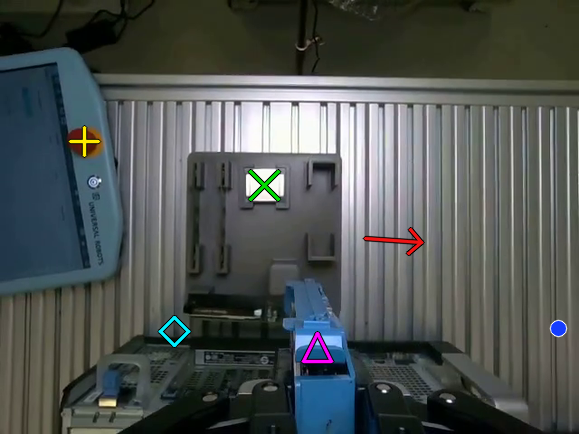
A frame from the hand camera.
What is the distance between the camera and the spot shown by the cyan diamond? 47.0 centimetres.
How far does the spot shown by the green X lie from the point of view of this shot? 45.8 centimetres.
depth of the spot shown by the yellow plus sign 42.0 centimetres.
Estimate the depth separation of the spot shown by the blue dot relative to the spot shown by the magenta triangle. 36.8 centimetres.
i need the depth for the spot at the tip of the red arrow 47.9 centimetres.
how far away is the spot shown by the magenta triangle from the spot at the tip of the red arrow 40.6 centimetres.
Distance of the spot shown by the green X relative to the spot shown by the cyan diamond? 22.7 centimetres.
